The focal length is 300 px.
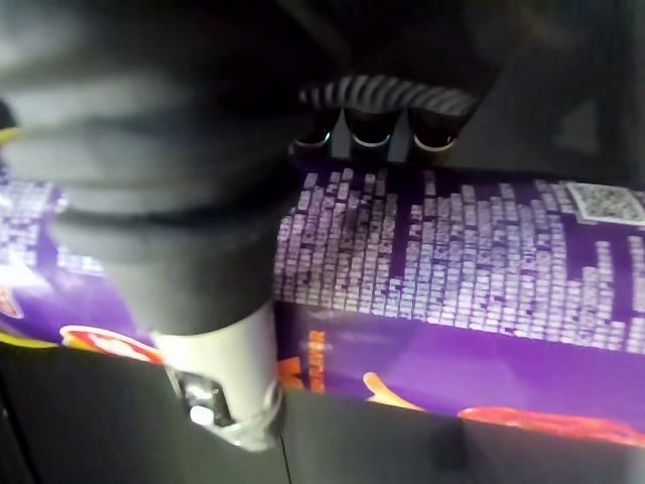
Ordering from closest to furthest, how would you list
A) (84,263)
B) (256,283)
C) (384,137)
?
(256,283) < (84,263) < (384,137)

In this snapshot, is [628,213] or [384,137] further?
[384,137]

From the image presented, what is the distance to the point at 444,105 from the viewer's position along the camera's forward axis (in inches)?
2.88

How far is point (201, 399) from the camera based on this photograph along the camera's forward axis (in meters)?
0.07

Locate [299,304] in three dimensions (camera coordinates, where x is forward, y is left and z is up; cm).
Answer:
(8.2, 0.4, -1.4)

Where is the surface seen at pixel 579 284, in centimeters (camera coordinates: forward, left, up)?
(7.5, -6.5, -0.8)

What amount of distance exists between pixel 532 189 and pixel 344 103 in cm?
5.7

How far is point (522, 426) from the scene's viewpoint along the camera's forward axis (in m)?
0.09

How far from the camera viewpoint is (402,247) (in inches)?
3.14

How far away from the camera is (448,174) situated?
0.09 m

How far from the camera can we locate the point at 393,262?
0.261 ft

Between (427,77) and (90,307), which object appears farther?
(90,307)

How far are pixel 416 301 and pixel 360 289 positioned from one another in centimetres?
1.5

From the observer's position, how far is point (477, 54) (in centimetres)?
6.0

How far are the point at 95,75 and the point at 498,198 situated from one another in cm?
8.9

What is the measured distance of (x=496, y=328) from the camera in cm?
7.7

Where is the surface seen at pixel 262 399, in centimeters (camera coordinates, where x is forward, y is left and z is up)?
(7.7, 1.3, -3.7)

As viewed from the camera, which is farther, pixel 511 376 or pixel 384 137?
pixel 384 137

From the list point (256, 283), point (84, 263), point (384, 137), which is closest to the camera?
point (256, 283)

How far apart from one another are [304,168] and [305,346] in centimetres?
5.2

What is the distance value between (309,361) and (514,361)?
5.2 centimetres

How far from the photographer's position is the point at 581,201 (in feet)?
0.27

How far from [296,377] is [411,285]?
4.3cm
